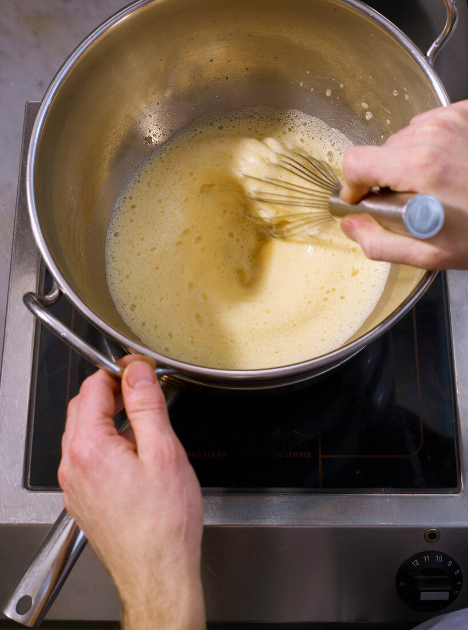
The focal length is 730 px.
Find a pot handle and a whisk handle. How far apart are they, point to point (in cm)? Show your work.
Pot handle: pixel (71, 336), depth ≈ 47.8 cm
Whisk handle: pixel (397, 212), depth ≈ 46.2 cm
Difference in the image plane ≈ 22.5 cm
Depth difference = 47.8 - 46.2 = 1.6 cm
Straight-line distance = √(difference in the image plane² + depth difference²) = √(22.5² + 1.6²) = 22.6 cm
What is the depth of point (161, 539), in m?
0.458
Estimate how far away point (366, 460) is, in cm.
59.7
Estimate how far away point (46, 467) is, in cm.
59.3
